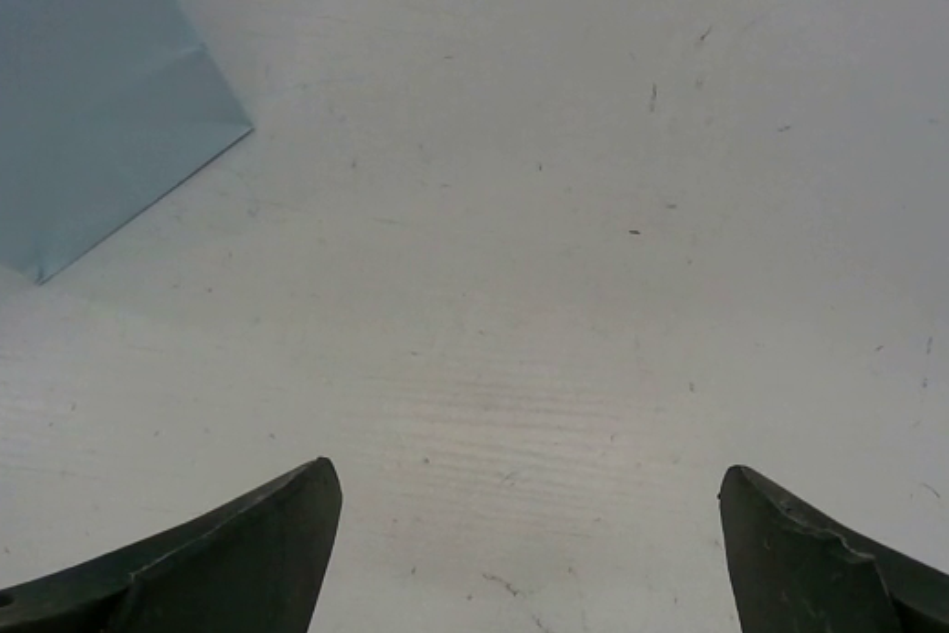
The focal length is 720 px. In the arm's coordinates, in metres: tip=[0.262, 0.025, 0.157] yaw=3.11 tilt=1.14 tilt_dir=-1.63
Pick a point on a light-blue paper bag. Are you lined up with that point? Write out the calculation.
Light-blue paper bag: at (105, 103)
Going straight down, the gripper lands at: (515, 530)
Gap right in the image ≈ -0.151 m
Gap up in the image ≈ 0.142 m
Image right, in the arm's axes = (cos(yaw), sin(yaw)) = (cos(3.11), sin(3.11)) = (-1.000, 0.032)
Image up, in the arm's axes = (-sin(yaw), cos(yaw)) = (-0.032, -1.000)
Move = gap right * image right + gap up * image up = -0.151 * (-1.000, 0.032) + 0.142 * (-0.032, -1.000) = (0.146, -0.147) m
Target = tip + move = (0.262, 0.025) + (0.146, -0.147) = (0.408, -0.122) m
Length of the move = sqrt(0.146^2 + (-0.147)^2) = 0.207 m
Lined up (within 0.02 m)? 0.207 >= 0.02, so no
